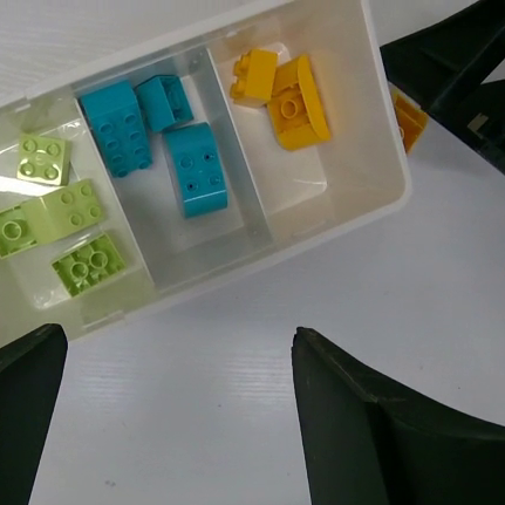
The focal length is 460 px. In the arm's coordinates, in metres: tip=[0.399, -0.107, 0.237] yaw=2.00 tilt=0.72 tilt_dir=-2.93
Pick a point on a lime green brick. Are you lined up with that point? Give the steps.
Lime green brick: at (97, 260)
Spot straight below the gripper: (132, 255)
Offset right in the picture ≈ -0.026 m
Offset up in the picture ≈ -0.002 m
Picture right, in the arm's axes = (cos(yaw), sin(yaw)) = (cos(2.00), sin(2.00)) = (-0.416, 0.909)
Picture up, in the arm's axes = (-sin(yaw), cos(yaw)) = (-0.909, -0.416)
Move = offset right * picture right + offset up * picture up = -0.026 * (-0.416, 0.909) + (-0.002) * (-0.909, -0.416) = (0.013, -0.023) m
Target = tip + move = (0.399, -0.107) + (0.013, -0.023) = (0.412, -0.130) m
Length of the move = sqrt(0.013^2 + (-0.023)^2) = 0.026 m
Lined up (within 0.02 m)? 0.026 >= 0.02, so no
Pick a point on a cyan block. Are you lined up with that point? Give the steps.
Cyan block: at (162, 96)
Spot straight below the gripper: (132, 255)
Offset right in the picture ≈ 0.020 m
Offset up in the picture ≈ 0.111 m
Picture right, in the arm's axes = (cos(yaw), sin(yaw)) = (cos(2.00), sin(2.00)) = (-0.416, 0.909)
Picture up, in the arm's axes = (-sin(yaw), cos(yaw)) = (-0.909, -0.416)
Move = offset right * picture right + offset up * picture up = 0.020 * (-0.416, 0.909) + 0.111 * (-0.909, -0.416) = (-0.109, -0.028) m
Target = tip + move = (0.399, -0.107) + (-0.109, -0.028) = (0.290, -0.135) m
Length of the move = sqrt((-0.109)^2 + (-0.028)^2) = 0.113 m
Lined up (within 0.02 m)? 0.113 >= 0.02, so no
